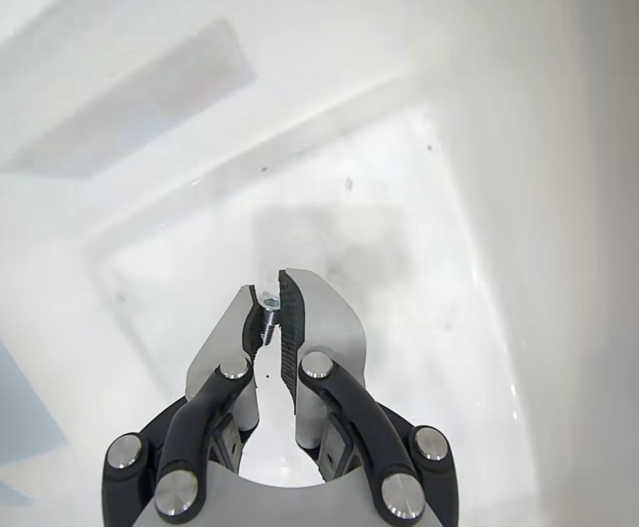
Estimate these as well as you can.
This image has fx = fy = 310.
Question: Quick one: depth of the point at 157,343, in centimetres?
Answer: 15.6 centimetres

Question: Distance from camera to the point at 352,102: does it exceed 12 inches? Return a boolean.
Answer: false

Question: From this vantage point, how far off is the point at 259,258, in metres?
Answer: 0.147 metres

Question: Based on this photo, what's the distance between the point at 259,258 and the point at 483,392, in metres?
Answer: 0.140 metres

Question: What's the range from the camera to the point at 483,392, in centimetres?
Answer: 16.5 centimetres

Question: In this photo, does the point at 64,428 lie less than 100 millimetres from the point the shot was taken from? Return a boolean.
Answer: false

